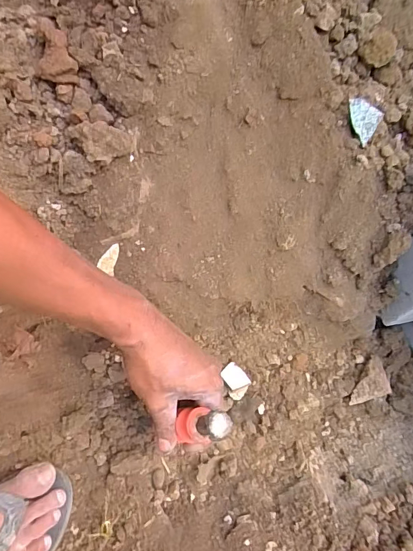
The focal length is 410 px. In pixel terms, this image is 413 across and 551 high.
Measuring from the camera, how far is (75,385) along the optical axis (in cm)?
47.4

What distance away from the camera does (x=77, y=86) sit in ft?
1.20

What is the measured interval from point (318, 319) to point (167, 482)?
270mm

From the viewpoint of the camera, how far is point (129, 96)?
0.36 meters

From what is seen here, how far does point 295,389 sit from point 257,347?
73mm

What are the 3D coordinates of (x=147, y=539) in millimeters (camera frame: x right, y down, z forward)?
(-61, 276, 428)

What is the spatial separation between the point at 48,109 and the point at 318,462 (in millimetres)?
479

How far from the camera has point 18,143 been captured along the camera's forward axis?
356 mm

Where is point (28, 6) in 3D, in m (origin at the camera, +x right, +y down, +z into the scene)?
(-0.159, -0.241, 0.366)

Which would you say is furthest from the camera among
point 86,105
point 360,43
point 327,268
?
point 327,268

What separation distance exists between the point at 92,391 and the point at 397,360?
412 millimetres

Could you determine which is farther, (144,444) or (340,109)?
(144,444)

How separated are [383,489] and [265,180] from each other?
381mm

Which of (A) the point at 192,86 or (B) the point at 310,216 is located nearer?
(A) the point at 192,86

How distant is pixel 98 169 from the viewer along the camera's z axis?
36.7cm

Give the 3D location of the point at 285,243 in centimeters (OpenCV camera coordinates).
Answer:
(8.9, -3.5, 45.8)

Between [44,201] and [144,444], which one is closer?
[44,201]

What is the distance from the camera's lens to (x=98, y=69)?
0.36 meters

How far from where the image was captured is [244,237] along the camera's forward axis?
1.489 ft

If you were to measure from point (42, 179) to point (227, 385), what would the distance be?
1.013 feet

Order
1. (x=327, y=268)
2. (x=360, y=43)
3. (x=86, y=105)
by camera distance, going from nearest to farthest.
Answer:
(x=86, y=105) < (x=360, y=43) < (x=327, y=268)

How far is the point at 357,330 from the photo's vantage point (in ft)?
1.79

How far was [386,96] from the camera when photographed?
449 millimetres
